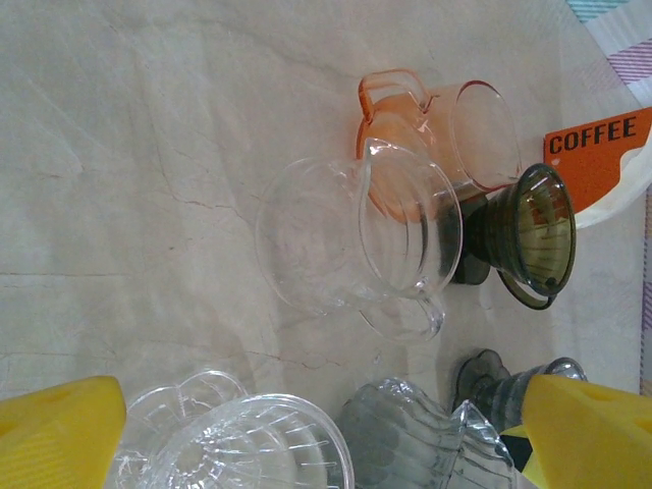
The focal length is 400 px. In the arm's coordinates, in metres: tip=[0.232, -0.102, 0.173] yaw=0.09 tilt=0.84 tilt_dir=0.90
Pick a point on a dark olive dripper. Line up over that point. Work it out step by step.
Dark olive dripper: pixel (535, 234)
Going straight down, the gripper lands at: (146, 338)
Offset right in the image ≈ 0.312 m
Offset up in the image ≈ 0.073 m
Image right, in the arm's axes = (cos(yaw), sin(yaw)) = (cos(0.09), sin(0.09)) = (0.996, 0.090)
Image up, in the arm's axes = (-sin(yaw), cos(yaw)) = (-0.090, 0.996)
Move = offset right · image right + offset up · image up = 0.312 · (0.996, 0.090) + 0.073 · (-0.090, 0.996) = (0.304, 0.101) m
New position = tip + move = (0.232, -0.102) + (0.304, 0.101) = (0.536, -0.001) m
Distance to move = √(0.304² + 0.101²) = 0.320 m
Lined up to begin with (within 0.02 m)? 0.320 ≥ 0.02, so no
